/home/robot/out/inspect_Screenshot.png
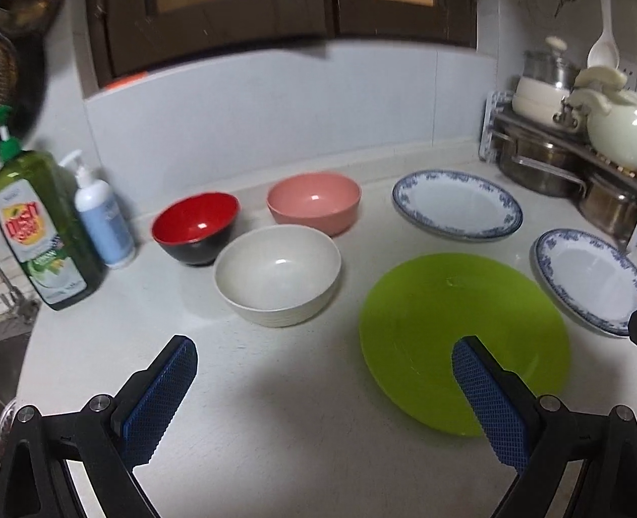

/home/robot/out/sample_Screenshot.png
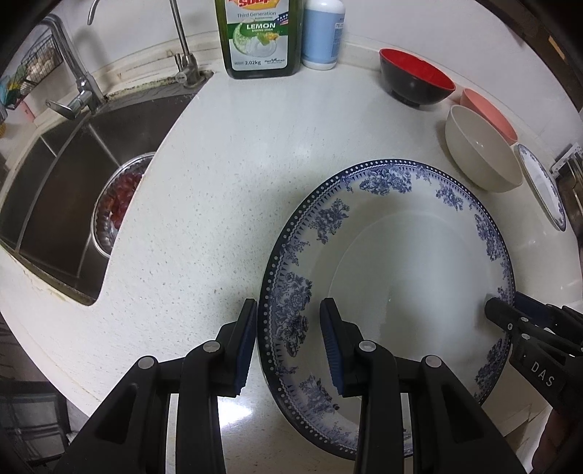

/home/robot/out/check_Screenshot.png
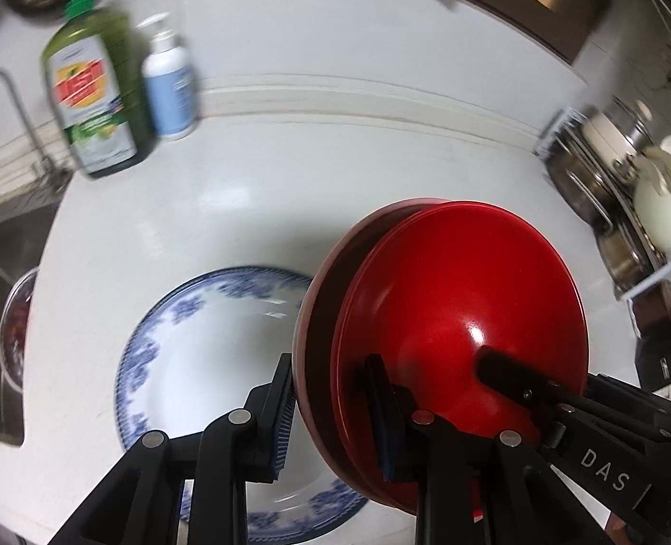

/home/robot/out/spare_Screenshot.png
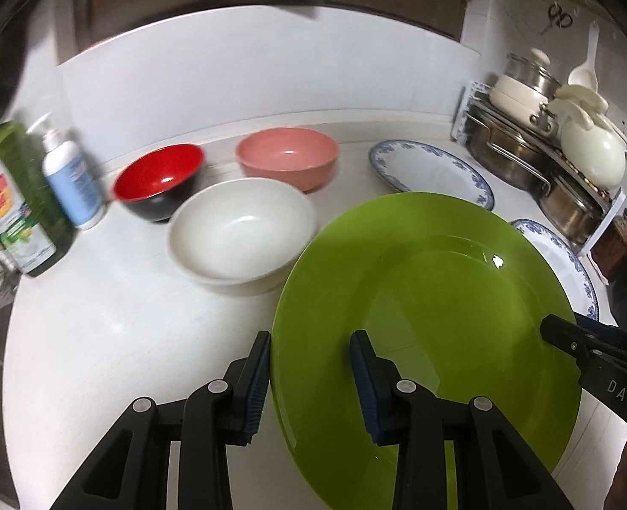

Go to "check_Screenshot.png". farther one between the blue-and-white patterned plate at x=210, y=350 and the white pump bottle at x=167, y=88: white pump bottle
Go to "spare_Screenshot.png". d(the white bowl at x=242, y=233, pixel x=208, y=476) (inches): 9
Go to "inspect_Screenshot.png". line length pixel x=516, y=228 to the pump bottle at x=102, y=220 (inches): 22
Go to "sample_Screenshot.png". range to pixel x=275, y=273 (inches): 5
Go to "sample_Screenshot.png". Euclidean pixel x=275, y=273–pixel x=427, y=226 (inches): 5
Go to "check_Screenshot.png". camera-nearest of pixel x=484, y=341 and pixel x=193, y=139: pixel x=484, y=341
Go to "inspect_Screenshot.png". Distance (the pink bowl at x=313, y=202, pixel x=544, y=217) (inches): 15
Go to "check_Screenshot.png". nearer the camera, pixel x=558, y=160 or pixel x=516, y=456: pixel x=516, y=456
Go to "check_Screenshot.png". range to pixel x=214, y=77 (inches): 12
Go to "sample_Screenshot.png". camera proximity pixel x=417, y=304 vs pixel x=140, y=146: pixel x=417, y=304
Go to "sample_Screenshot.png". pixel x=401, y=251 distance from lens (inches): 6
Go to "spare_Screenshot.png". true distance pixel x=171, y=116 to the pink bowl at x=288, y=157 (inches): 7
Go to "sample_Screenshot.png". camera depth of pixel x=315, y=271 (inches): 5
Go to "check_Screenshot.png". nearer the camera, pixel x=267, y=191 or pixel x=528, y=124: pixel x=267, y=191
